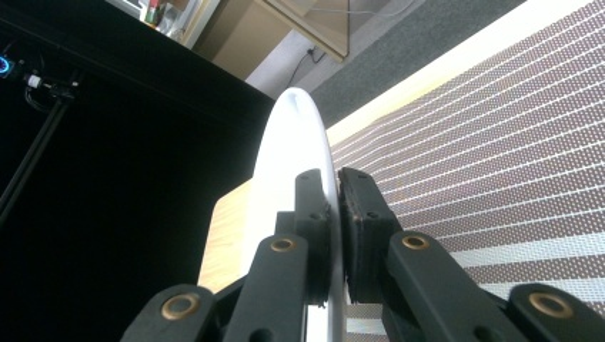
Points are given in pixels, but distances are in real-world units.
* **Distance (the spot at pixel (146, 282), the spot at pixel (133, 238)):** 0.18 m
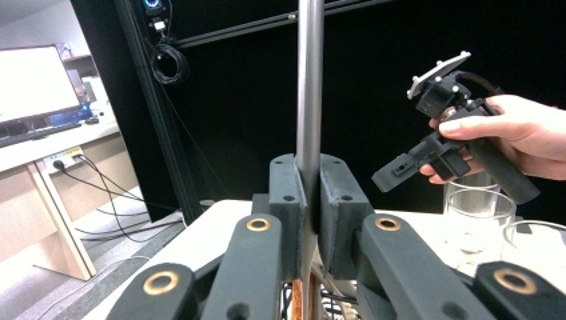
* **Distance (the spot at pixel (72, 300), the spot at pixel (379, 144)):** 1.62 m
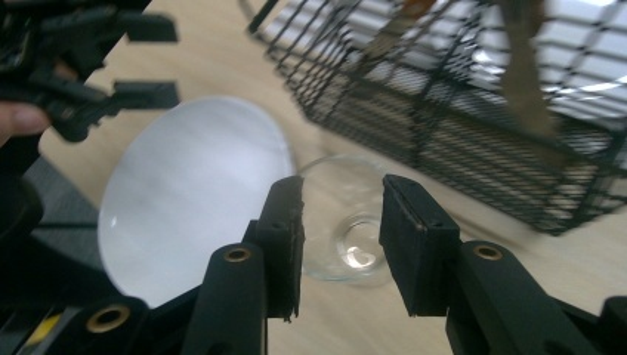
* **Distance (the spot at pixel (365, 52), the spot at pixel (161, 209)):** 0.24 m
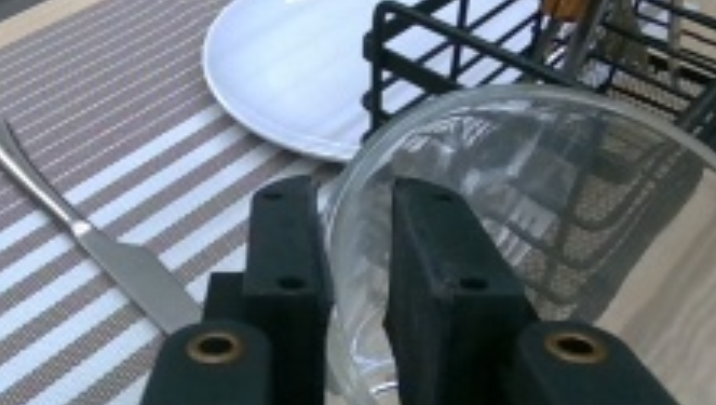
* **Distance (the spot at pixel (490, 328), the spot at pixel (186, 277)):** 0.24 m
